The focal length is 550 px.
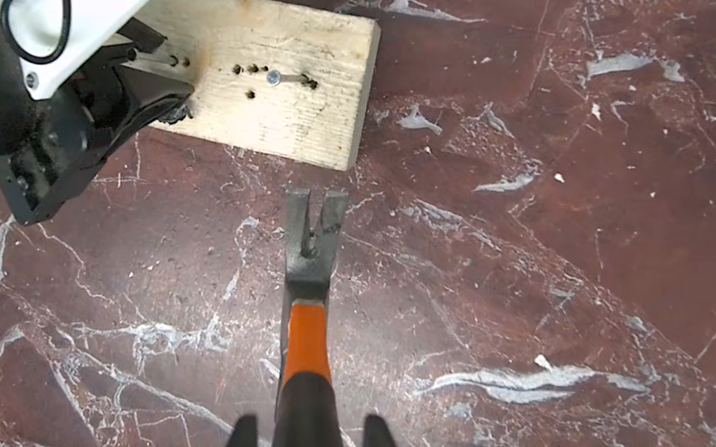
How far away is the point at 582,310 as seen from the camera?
33.9cm

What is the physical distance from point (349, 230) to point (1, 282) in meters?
0.257

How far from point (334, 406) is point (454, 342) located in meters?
0.259

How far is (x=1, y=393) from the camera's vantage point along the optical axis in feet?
1.307

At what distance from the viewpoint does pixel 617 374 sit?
1.125 feet

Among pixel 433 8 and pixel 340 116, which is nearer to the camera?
pixel 340 116

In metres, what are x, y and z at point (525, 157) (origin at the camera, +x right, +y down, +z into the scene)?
(0.095, -0.038, 0.327)

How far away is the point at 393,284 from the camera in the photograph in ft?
1.146

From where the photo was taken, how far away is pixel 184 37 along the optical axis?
0.298 meters

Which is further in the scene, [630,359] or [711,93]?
[630,359]

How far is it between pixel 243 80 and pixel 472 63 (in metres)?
0.135

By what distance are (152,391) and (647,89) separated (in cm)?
35.4

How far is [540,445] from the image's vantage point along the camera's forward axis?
355mm

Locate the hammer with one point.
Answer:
(302, 316)

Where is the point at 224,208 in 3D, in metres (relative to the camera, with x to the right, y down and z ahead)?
(-0.088, -0.010, 0.354)

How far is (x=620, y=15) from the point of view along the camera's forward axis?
30.7cm

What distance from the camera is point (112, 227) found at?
14.40 inches

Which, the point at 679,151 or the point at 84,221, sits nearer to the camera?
the point at 679,151
